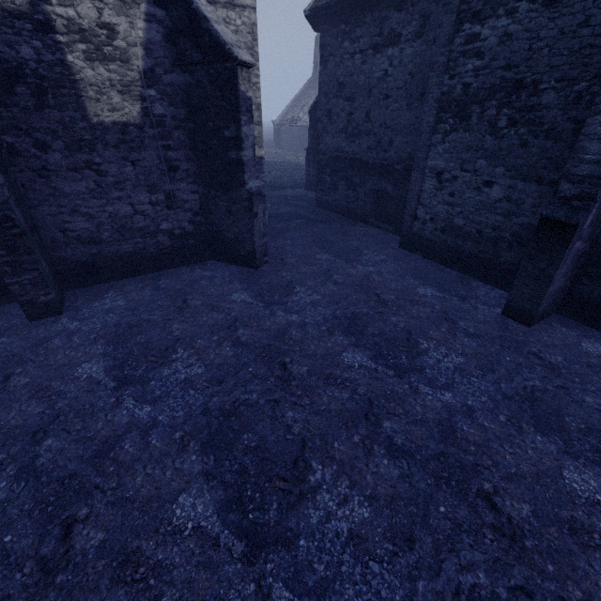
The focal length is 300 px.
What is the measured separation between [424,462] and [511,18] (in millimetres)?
8533

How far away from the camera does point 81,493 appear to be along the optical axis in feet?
11.7

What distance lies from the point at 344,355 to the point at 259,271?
4.05 m

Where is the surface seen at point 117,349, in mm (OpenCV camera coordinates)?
(-3490, 942, 5742)

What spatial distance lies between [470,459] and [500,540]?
2.88 ft

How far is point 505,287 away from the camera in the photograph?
7.60 metres

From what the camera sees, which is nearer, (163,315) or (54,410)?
(54,410)

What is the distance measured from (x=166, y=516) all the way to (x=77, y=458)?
1.57m

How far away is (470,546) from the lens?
312cm

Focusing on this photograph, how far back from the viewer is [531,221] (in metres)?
6.73

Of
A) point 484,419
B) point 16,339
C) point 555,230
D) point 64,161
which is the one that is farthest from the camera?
point 64,161

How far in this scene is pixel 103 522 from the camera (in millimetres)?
3303

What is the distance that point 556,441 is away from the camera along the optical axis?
13.5ft

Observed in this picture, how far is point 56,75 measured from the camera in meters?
5.90

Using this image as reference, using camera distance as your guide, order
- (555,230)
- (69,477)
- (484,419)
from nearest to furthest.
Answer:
(69,477) < (484,419) < (555,230)

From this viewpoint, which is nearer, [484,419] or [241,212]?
[484,419]

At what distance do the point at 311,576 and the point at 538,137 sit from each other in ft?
27.6

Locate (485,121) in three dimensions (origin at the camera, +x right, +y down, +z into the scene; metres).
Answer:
(4.29, -4.16, 6.99)

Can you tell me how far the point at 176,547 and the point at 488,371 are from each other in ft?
17.2

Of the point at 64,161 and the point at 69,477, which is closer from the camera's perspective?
the point at 69,477

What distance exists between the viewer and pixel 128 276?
27.1 feet

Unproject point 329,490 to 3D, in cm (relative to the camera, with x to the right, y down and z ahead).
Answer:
(34, 227, 359)

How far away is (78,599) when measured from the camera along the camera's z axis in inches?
109
